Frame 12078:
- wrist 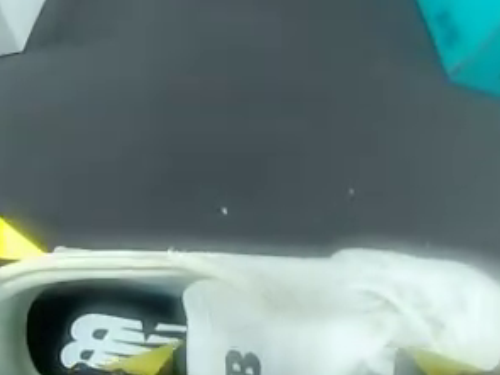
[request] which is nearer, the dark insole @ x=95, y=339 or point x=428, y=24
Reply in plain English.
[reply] That would be the dark insole @ x=95, y=339.
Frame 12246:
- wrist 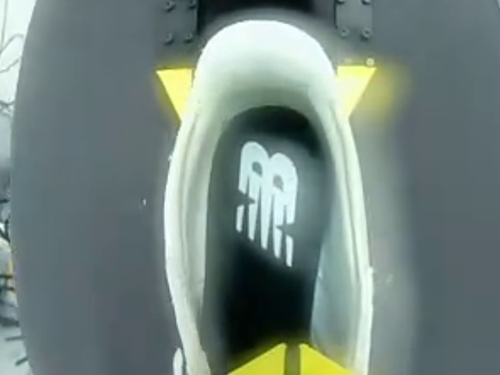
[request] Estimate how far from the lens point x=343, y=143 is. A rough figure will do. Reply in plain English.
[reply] It's roughly 5 in from the lens.
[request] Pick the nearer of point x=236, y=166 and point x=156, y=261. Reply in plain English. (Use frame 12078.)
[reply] Point x=156, y=261, I think.
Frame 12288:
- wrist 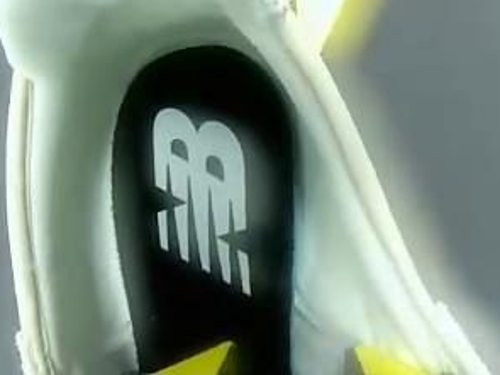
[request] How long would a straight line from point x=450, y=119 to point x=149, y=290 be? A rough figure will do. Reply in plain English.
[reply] That's roughly 6 in.
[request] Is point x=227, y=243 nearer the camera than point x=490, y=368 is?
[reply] Yes.
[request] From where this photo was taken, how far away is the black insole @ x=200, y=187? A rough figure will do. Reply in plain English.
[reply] Depth: 4 in.
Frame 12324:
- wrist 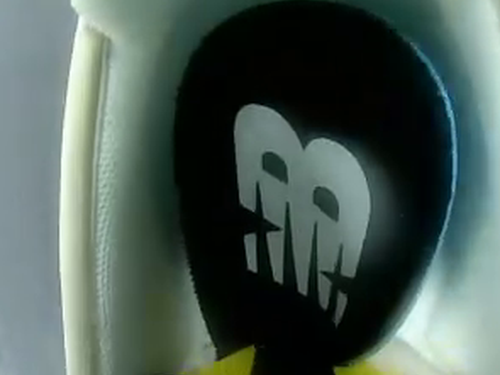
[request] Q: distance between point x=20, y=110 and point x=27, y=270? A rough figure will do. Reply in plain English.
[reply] They're about 3 in apart.
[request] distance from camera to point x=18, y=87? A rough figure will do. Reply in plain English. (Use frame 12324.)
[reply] Depth: 5 in.
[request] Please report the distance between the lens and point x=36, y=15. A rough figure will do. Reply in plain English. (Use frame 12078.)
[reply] Approximately 10 in.
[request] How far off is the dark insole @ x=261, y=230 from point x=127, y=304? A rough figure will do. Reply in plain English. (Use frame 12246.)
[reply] Looks like 4 in.
